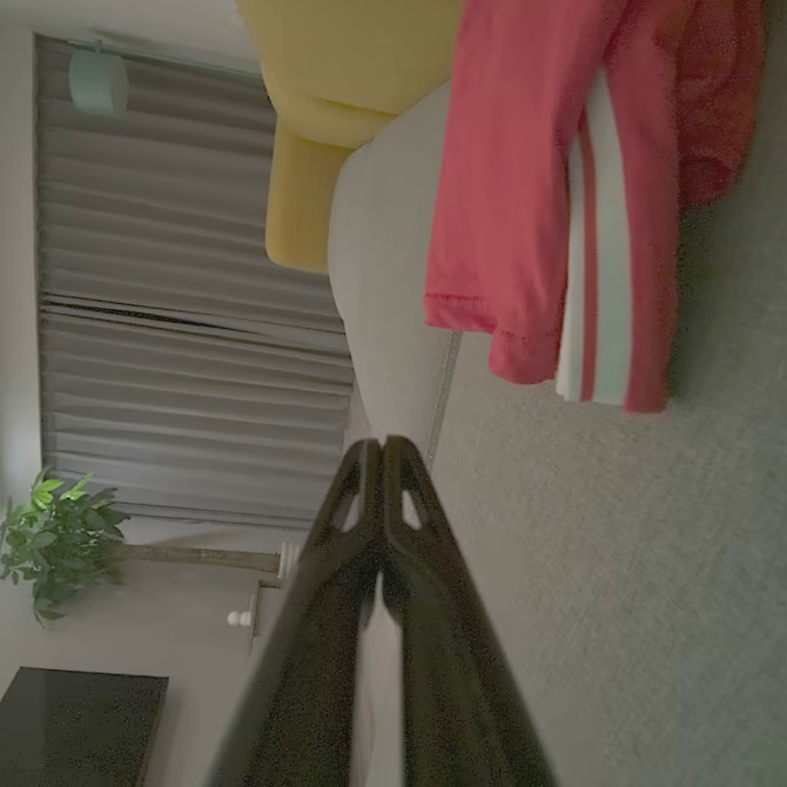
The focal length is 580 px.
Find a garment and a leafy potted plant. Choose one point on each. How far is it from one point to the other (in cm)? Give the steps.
Garment: at (613, 25), depth ~ 15.0 cm
Leafy potted plant: at (60, 536), depth ~ 317.5 cm
Offset in the image plane ~ 197.5 cm
Depth offset = 317.5 - 15.0 = 302.5 cm
Total distance = sqrt(offset in the image plane**2 + depth offset**2) = sqrt(197.5**2 + 302.5**2) = 361.3 cm
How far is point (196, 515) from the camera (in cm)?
423.4
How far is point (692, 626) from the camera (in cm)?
16.0
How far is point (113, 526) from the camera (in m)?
3.37
